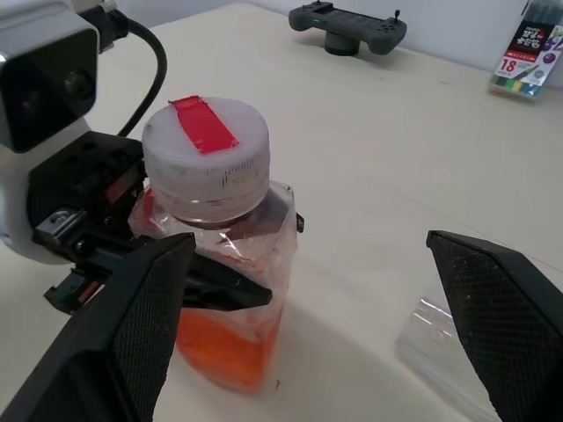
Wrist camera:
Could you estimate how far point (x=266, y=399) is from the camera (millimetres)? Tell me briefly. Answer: Somewhere near 208 mm.
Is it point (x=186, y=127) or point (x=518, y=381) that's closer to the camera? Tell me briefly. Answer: It's point (x=518, y=381).
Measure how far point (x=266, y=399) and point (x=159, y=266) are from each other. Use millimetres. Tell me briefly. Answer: My estimate is 168 mm.
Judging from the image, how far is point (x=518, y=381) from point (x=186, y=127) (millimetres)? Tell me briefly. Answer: It comes to 107 mm.
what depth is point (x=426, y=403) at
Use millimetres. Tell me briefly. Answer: Close to 211 mm.
